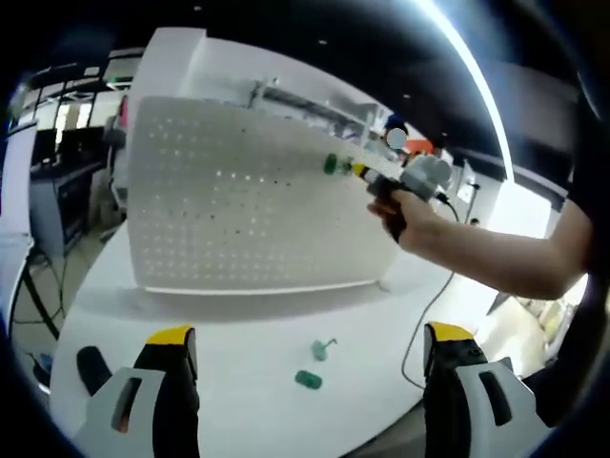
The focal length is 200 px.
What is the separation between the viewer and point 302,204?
0.40 meters

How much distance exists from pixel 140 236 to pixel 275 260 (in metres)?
0.28

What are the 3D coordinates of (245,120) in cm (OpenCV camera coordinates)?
(-10.1, -18.0, 28.0)

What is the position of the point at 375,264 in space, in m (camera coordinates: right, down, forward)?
(0.210, 0.100, 0.606)

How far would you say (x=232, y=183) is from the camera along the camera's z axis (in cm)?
31.8

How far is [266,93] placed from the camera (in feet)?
6.61

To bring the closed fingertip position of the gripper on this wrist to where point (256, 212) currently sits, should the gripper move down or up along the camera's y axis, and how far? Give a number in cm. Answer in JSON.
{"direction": "up", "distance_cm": 8.8}

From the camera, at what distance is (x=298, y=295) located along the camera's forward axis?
487mm

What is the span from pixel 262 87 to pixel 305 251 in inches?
82.84

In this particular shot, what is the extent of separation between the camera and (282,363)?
0.959 feet

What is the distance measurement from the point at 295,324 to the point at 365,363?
0.16 metres

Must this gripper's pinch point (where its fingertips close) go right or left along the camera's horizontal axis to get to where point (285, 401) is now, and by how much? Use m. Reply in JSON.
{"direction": "left", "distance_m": 0.031}

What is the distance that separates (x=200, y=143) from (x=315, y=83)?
119.32 inches

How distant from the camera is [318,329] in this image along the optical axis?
0.39m

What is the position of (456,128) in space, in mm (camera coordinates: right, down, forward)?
(2865, -2017, 2745)

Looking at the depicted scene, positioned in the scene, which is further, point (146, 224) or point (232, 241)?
point (232, 241)

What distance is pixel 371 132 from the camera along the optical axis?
103.31 inches

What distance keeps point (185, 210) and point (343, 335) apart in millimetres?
395

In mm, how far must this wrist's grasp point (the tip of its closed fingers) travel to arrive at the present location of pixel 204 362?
252

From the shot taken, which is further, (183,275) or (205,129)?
(183,275)

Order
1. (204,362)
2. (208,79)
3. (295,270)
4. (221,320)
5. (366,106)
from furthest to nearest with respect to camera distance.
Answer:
(366,106) → (208,79) → (295,270) → (221,320) → (204,362)

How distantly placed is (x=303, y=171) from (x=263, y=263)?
0.20 meters

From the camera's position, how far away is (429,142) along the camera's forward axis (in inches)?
146.52

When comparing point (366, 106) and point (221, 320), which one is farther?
point (366, 106)

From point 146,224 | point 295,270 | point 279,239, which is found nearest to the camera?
point 146,224

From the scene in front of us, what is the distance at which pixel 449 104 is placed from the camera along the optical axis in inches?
85.58

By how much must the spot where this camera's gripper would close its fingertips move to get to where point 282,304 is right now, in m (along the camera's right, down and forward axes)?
(-0.055, 0.113, 0.313)
